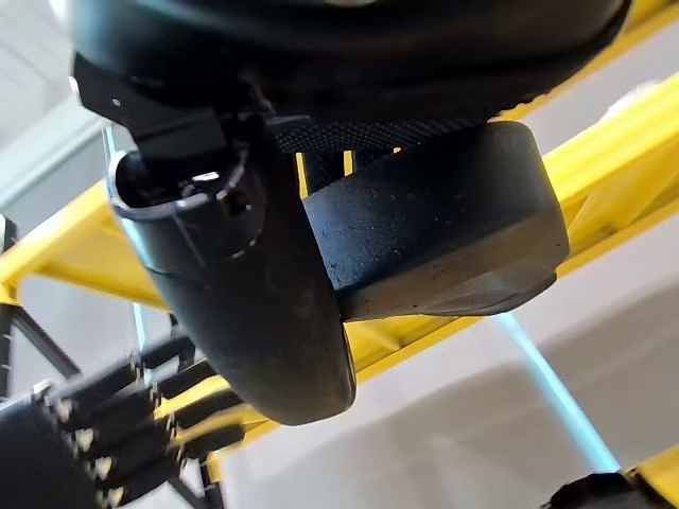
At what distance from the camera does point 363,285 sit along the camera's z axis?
7.6 centimetres

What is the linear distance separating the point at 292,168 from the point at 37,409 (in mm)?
216

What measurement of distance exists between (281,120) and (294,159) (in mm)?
10

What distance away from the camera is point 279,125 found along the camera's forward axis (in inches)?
2.44

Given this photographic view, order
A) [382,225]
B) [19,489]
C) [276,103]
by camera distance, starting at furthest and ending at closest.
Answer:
[19,489] > [382,225] > [276,103]

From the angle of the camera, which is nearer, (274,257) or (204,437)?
(274,257)

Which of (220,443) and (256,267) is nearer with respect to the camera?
(256,267)

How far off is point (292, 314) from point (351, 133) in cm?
4.0

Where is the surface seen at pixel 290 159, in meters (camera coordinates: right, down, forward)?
(-0.010, -0.022, 0.067)

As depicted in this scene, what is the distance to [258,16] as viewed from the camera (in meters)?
0.04

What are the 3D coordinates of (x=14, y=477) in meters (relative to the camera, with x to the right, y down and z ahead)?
(-0.176, 0.115, 0.169)

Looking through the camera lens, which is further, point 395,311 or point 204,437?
point 204,437

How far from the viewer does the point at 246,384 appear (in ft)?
0.27

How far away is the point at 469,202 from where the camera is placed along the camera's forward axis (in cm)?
7.1

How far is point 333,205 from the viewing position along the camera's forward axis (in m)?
0.09

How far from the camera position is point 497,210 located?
7.0 cm

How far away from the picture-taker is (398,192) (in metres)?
0.08

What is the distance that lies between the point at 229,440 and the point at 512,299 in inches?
8.27

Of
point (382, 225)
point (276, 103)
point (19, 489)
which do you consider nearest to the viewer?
point (276, 103)

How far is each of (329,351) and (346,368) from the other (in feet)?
0.04

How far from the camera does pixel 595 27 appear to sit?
1.92 inches

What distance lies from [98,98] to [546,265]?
0.10 metres

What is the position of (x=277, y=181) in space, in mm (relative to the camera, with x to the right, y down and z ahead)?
(-11, -16, 60)
